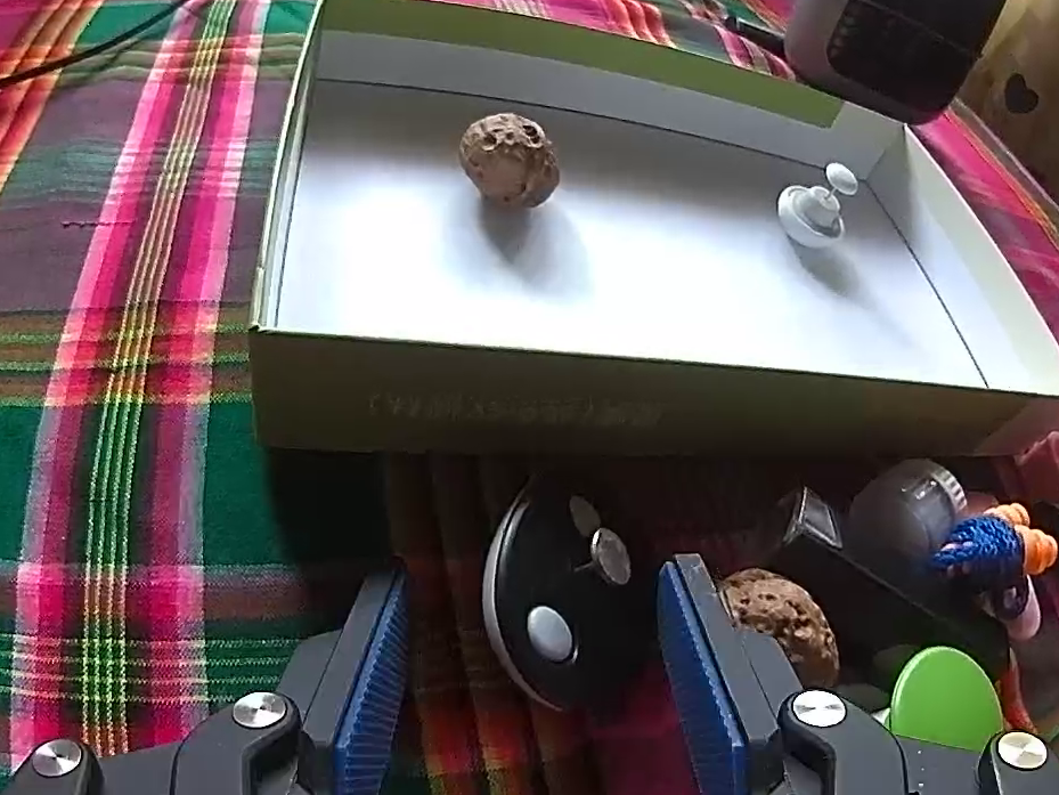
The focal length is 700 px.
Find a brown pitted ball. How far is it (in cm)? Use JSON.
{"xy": [510, 159], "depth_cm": 17.6}
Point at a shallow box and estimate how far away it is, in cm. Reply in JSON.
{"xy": [627, 408], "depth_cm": 13.8}
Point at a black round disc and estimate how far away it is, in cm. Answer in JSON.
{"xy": [564, 607], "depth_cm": 11.1}
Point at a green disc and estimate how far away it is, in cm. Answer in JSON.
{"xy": [945, 692], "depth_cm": 11.0}
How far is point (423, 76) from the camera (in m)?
0.217
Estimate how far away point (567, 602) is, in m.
0.111
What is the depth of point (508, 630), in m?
0.105
